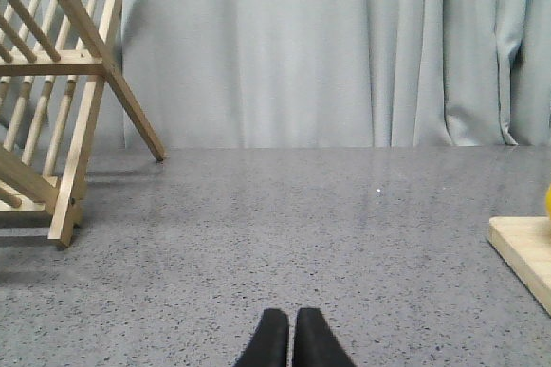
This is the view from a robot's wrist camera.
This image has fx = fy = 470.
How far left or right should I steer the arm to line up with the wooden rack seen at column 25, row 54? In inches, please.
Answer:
9.3 inches to the left
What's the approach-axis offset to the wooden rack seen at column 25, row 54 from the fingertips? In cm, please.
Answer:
35.6 centimeters
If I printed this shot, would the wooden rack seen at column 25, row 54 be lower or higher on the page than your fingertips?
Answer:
higher
